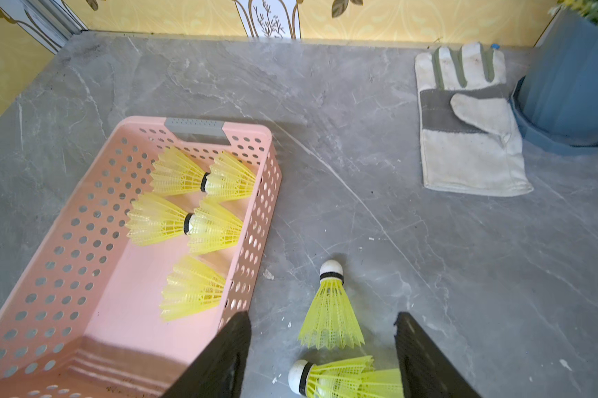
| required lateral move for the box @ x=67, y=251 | left |
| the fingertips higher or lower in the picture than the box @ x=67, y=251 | lower |
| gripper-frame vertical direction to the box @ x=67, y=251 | down |
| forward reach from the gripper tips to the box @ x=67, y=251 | 14.0 cm |
